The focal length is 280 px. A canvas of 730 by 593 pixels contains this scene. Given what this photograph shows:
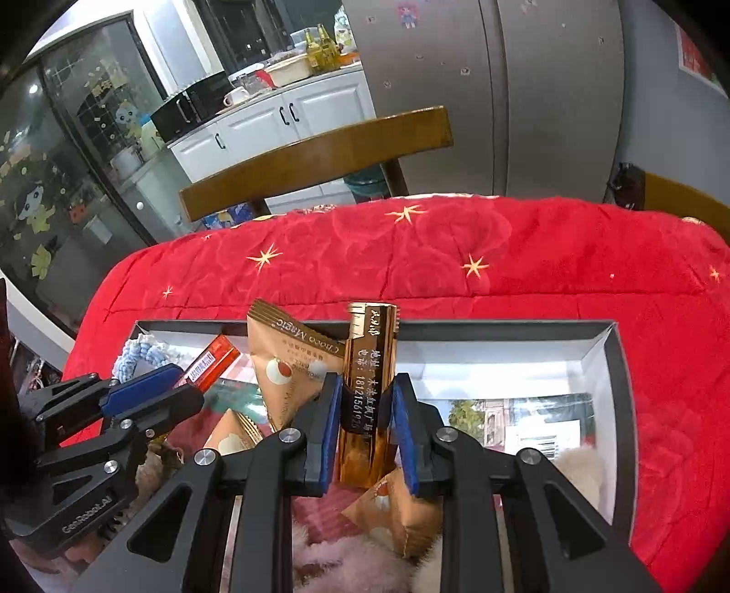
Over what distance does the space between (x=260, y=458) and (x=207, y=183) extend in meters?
0.504

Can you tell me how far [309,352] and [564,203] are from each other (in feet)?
0.786

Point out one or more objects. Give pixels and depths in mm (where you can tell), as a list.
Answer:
- upright gold lighter [367, 388]
- printed card [525, 420]: 109 mm

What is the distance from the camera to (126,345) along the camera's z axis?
157 mm

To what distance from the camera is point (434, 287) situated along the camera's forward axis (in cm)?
17.3

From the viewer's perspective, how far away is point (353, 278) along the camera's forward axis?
0.649 feet

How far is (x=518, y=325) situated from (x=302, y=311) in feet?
0.465

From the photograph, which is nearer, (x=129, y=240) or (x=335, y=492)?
(x=335, y=492)

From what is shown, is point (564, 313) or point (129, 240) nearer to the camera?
point (564, 313)

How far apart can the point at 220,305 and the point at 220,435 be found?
13.6 centimetres

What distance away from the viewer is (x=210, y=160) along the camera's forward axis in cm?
137.0

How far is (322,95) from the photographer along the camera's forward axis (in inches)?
45.64

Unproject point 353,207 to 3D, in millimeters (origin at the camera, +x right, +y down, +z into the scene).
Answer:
(-11, -97, 252)

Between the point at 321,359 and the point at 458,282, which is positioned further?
the point at 458,282

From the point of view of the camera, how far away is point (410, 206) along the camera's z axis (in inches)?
8.82

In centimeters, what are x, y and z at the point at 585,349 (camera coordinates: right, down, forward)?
(10.9, 1.9, 10.7)

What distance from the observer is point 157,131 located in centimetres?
115.1

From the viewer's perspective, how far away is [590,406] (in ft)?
0.327
